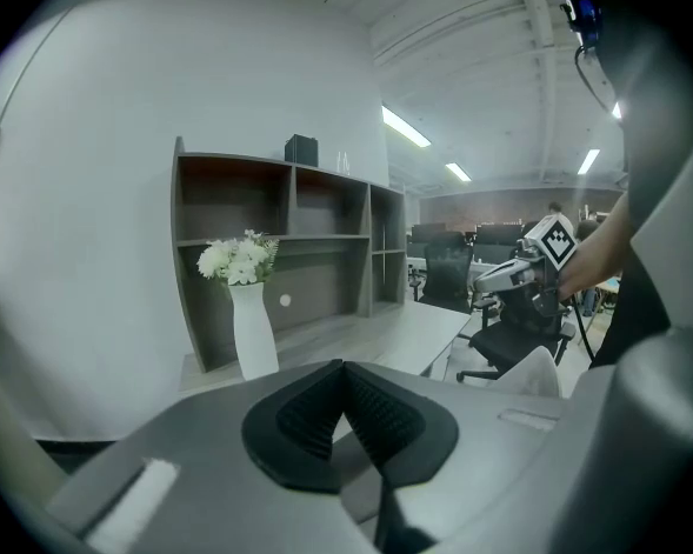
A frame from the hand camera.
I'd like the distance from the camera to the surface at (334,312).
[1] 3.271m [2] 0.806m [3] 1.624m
2
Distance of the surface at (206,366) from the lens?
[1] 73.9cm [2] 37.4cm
2
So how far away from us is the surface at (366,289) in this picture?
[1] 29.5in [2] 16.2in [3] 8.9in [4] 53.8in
1
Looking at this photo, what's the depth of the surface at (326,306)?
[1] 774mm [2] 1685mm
1
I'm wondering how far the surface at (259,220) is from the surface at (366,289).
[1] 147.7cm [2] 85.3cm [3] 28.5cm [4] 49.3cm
4
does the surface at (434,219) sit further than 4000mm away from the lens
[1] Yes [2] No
1
